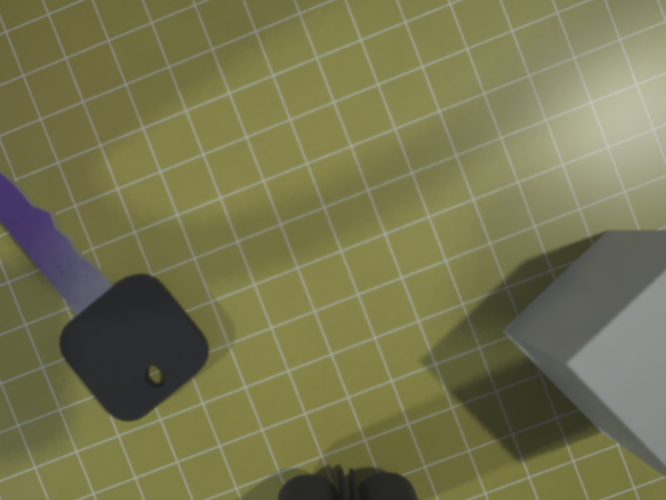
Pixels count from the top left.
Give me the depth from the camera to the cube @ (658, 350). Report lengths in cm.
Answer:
I'd estimate 7.9 cm.
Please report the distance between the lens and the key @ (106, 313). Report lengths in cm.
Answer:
Roughly 9.8 cm.
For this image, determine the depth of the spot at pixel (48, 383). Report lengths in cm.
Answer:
Approximately 10.1 cm.
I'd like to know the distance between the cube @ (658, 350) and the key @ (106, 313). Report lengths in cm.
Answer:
Roughly 8.6 cm.
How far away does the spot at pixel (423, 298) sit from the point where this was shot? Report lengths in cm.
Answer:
I'd say 10.3 cm.
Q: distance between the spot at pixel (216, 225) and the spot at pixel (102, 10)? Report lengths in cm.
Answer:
~4.3 cm
